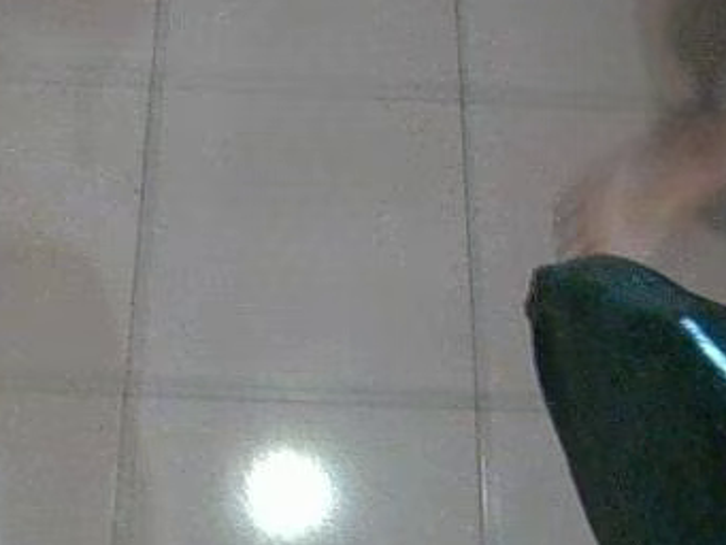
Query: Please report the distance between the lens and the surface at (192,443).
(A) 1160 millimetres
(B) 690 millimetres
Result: (B)
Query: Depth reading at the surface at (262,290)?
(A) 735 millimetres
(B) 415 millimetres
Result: (A)
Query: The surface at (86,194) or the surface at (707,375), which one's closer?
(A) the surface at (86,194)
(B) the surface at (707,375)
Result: (B)
